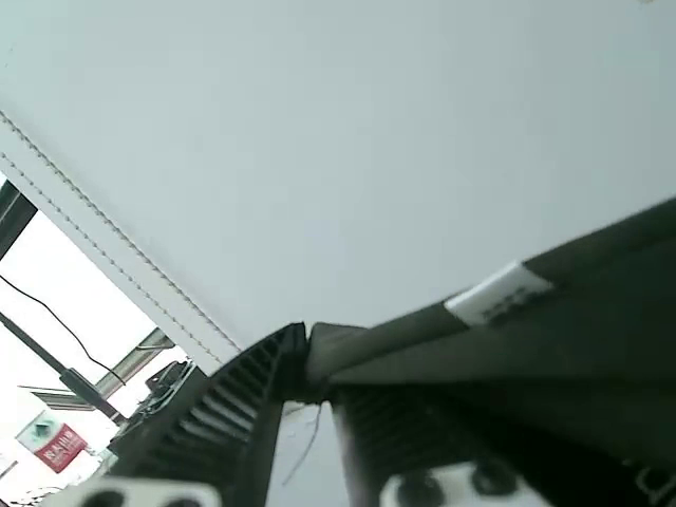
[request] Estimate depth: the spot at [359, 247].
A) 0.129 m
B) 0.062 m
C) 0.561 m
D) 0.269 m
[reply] C
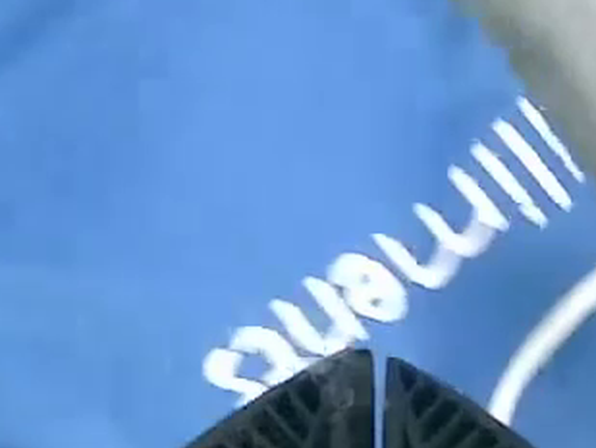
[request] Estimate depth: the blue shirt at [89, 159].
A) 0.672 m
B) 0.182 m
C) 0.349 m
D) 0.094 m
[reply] B
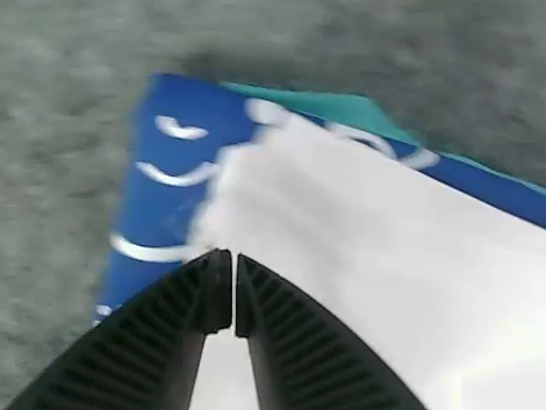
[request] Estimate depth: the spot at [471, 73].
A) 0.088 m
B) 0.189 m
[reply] B
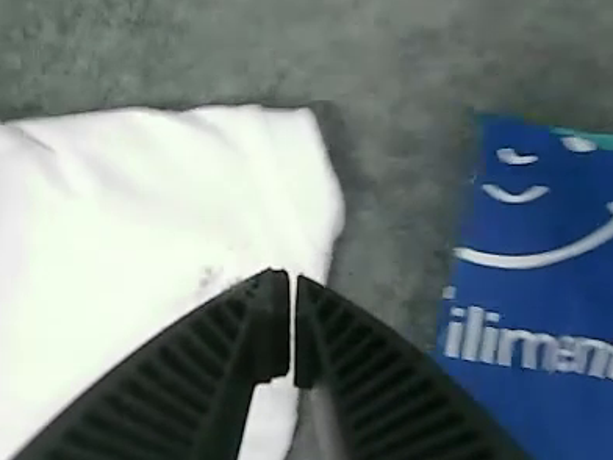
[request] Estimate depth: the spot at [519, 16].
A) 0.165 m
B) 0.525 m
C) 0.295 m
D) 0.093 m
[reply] C
